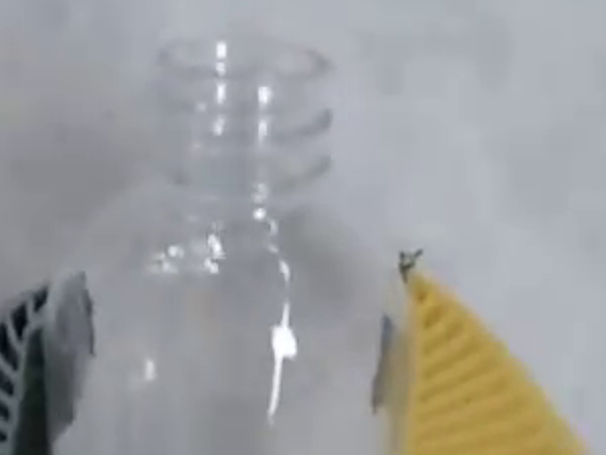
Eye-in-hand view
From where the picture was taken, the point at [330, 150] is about 146mm away.
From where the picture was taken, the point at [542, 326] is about 151mm away.
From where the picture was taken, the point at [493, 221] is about 148mm away.
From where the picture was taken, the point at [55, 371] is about 136mm away.
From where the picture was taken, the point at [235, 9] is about 139mm away.
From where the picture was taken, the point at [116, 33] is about 138mm away.
